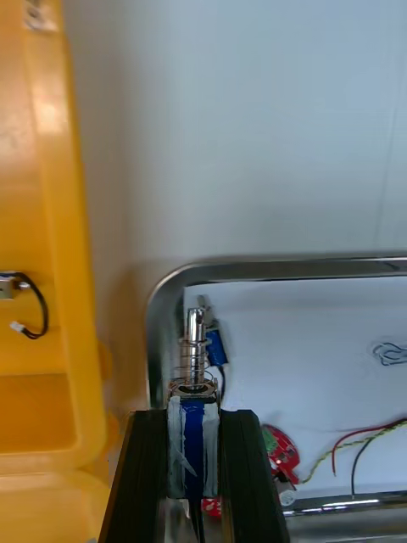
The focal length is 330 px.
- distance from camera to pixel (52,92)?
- About 5.2 inches from the camera.
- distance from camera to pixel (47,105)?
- About 5.2 inches from the camera.
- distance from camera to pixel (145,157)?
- About 8.2 inches from the camera.
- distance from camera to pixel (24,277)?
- About 8.3 inches from the camera.
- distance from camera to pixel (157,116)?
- About 7.9 inches from the camera.
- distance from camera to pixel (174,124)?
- About 8.0 inches from the camera.
